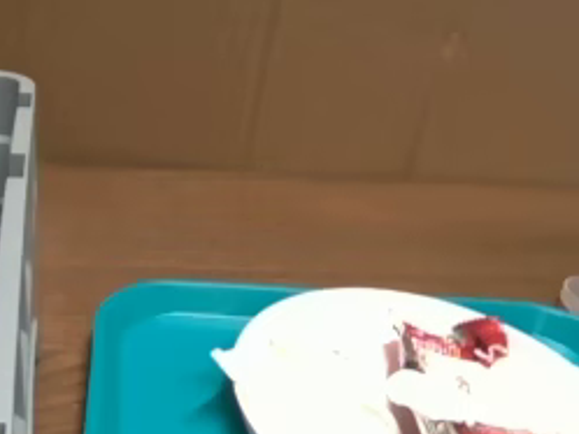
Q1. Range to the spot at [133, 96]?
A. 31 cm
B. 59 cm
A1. B

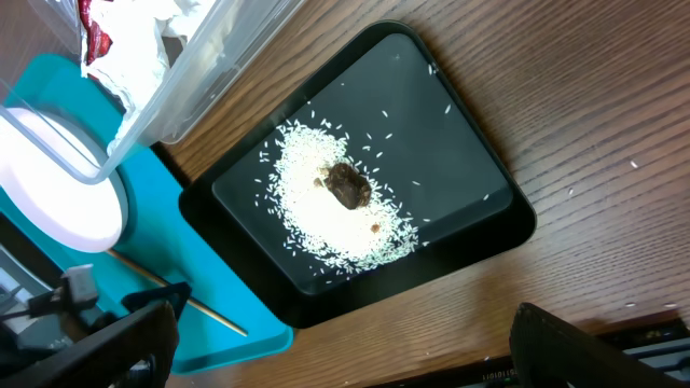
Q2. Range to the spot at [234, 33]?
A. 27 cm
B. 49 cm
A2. A

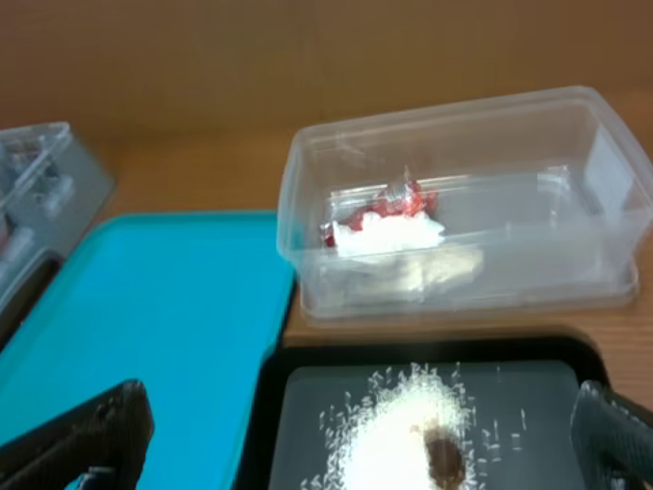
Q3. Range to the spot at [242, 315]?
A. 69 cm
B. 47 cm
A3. B

